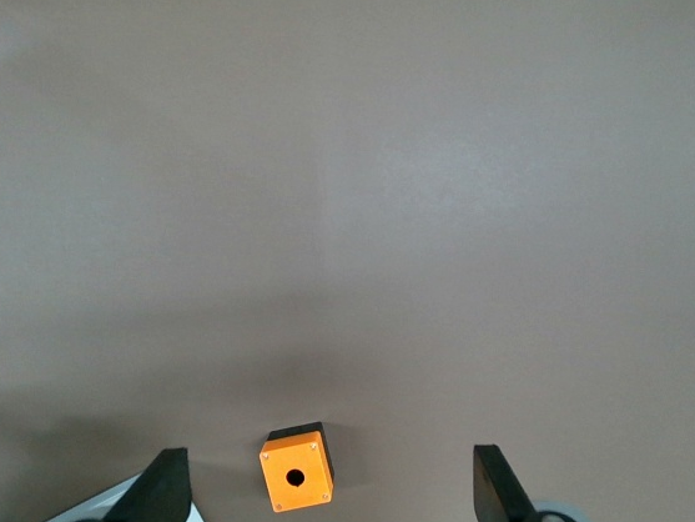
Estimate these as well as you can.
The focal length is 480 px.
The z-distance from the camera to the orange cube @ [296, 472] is fifty-eight centimetres.
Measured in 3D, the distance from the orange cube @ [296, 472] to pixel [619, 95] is sixty centimetres.
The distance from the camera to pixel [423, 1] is fifty-eight centimetres.
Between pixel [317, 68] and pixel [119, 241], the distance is thirty-three centimetres.
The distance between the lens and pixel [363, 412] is sixty-three centimetres.
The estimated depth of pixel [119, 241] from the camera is sixty-two centimetres.
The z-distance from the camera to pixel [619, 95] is fifty-eight centimetres.
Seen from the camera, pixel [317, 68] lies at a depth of fifty-nine centimetres.
